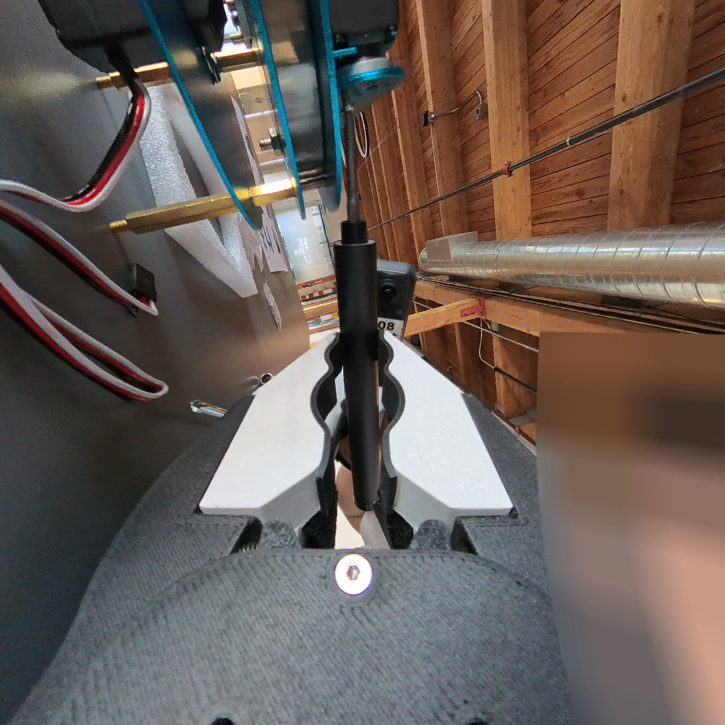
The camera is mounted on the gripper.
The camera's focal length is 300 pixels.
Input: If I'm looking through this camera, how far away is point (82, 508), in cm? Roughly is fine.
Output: ~7 cm
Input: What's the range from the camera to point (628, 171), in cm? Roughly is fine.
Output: ~176 cm
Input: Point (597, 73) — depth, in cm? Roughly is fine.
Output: ~204 cm
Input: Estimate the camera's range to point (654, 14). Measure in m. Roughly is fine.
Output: ~1.51 m
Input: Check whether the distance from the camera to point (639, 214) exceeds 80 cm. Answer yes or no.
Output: yes
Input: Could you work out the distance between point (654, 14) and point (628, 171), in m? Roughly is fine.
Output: ~0.67 m
